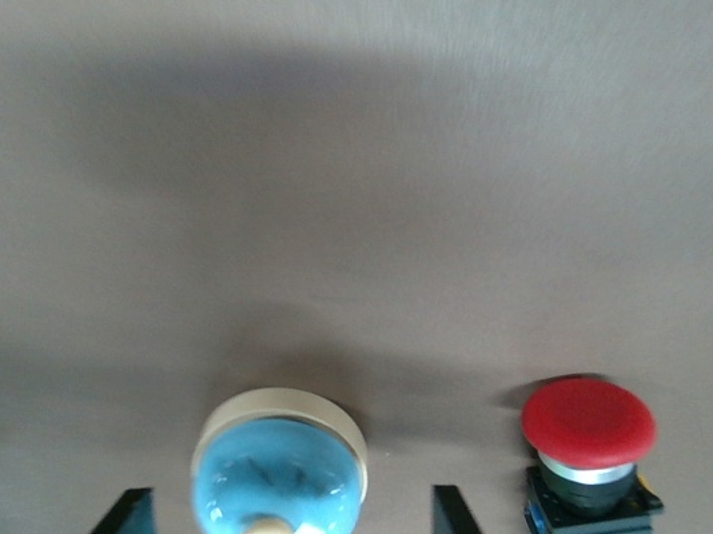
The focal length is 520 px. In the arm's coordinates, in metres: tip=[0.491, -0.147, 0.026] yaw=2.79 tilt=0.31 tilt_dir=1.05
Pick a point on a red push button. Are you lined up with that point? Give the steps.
Red push button: pixel (590, 470)
Spot straight below the gripper: (292, 499)
Offset right in the image: about 0.091 m
Offset up in the image: about 0.014 m
Image right, in the arm's axes = (cos(yaw), sin(yaw)) = (cos(2.79), sin(2.79)) = (-0.939, 0.344)
Image up, in the arm's axes = (-sin(yaw), cos(yaw)) = (-0.344, -0.939)
Move = offset right * image right + offset up * image up = 0.091 * (-0.939, 0.344) + 0.014 * (-0.344, -0.939) = (-0.090, 0.018) m
Goal = tip + move = (0.491, -0.147) + (-0.090, 0.018) = (0.401, -0.129) m
Length of the move = sqrt((-0.090)^2 + 0.018^2) = 0.092 m
Lined up (within 0.02 m)? 0.092 >= 0.02, so no
